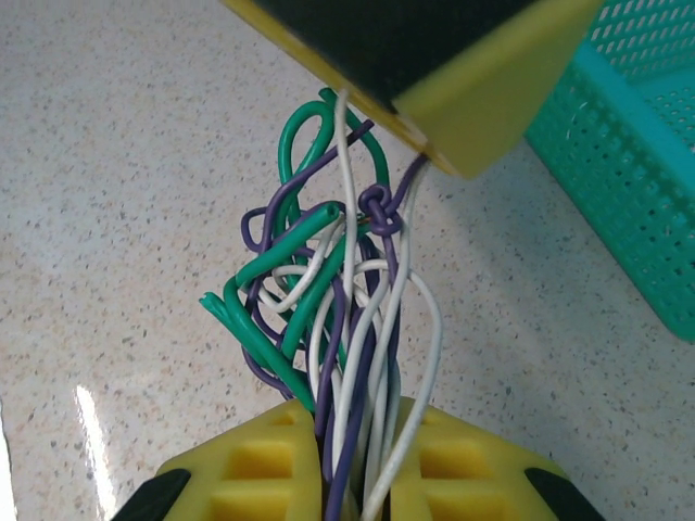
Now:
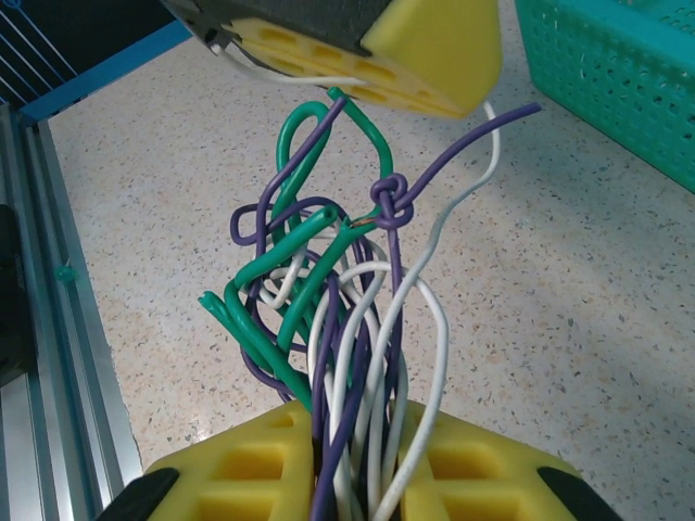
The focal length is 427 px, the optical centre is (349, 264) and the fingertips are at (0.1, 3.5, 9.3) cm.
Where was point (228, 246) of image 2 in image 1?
[164, 221]
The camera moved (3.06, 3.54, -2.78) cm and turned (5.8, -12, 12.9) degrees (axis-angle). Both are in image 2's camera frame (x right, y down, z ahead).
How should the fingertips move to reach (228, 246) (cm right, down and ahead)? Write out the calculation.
Same point in image 1: (164, 221)
Lens distortion: small
Without the rotation = (164, 221) rotated by (-5.8, 12, -12.9) degrees = (262, 295)
Parallax in y = 295 - 246 = 49 px
Pixels from centre = 295 - 264 = 31 px
Depth = (focal length × move down - pixels from centre × move ahead) / parallax = (427 × 3.54 - 31 × (-2.78)) / 49 = (1511.58 - (-86.18)) / 49 = 1597.76 / 49 = 32.6 cm
Right of the camera = (x - centre x) × depth / focal length = (228 - 349) × 32.6 / 427 = -9.2 cm
Down from the camera = (y - centre y) × depth / focal length = (246 - 264) × 32.6 / 427 = -1.4 cm
From the fingertips = (right, down, depth) - fingertips = (-9.2, -1.4, 32.6) - (0.1, 3.5, 9.3) = (-9.3, -4.9, 23.3) cm
Between the fingers? no
